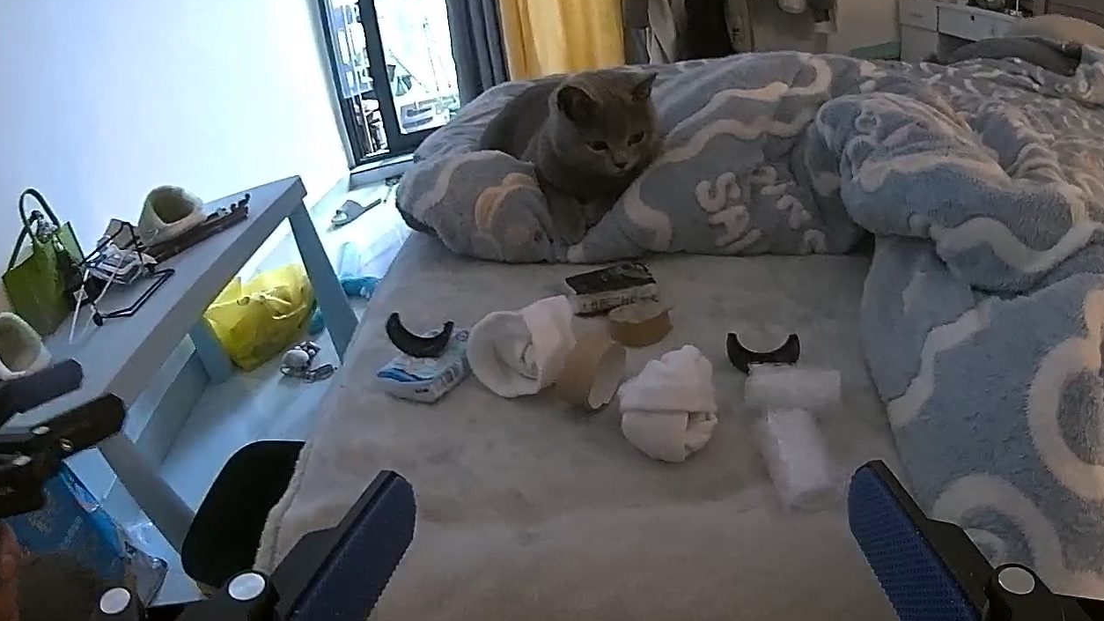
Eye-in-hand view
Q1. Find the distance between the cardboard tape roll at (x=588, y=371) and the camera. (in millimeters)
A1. 324 mm

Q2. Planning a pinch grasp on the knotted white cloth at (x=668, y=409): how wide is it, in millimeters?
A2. 55 mm

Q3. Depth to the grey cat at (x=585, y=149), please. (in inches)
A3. 19.2 in

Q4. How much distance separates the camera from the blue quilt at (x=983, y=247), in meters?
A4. 0.280 m

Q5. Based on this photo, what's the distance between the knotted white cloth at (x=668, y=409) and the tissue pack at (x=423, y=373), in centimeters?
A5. 18.2 cm

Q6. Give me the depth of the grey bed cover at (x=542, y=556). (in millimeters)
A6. 254 mm

